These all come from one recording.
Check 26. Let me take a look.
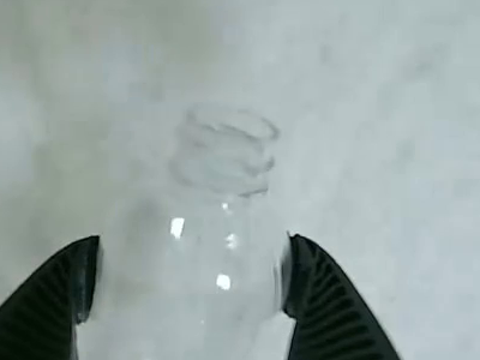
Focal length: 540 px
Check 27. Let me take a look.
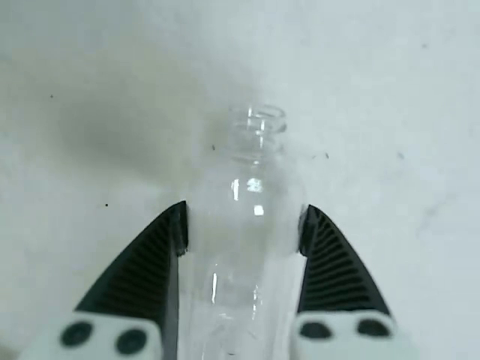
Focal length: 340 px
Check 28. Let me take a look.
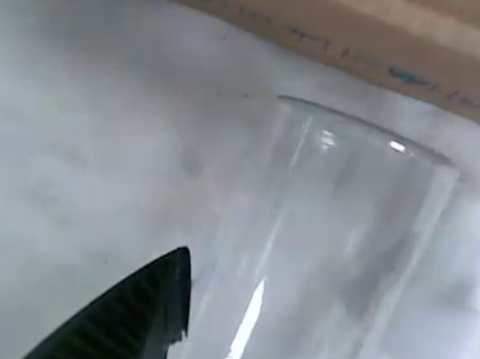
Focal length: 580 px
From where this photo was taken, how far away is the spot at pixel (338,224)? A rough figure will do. approx. 15 centimetres
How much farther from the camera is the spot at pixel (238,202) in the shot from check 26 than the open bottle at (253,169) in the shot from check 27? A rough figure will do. 5 centimetres
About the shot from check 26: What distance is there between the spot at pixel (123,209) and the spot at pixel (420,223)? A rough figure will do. approx. 10 centimetres
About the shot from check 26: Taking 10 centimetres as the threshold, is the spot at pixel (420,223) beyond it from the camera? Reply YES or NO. YES
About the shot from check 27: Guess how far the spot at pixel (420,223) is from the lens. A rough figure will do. approx. 14 centimetres
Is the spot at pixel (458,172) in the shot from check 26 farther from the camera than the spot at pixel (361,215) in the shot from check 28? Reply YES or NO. YES
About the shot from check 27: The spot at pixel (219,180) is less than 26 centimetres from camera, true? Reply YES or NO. YES
